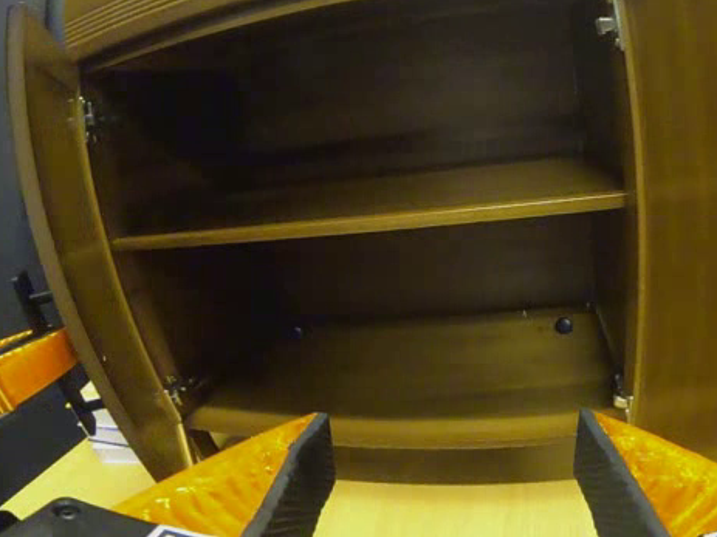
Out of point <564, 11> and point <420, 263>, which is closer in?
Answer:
Point <564, 11> sits closer.
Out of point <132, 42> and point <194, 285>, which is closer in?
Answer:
Point <132, 42> sits closer.
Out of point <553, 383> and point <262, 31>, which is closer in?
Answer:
Point <262, 31> sits closer.
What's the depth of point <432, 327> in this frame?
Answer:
Close to 65.8 cm.
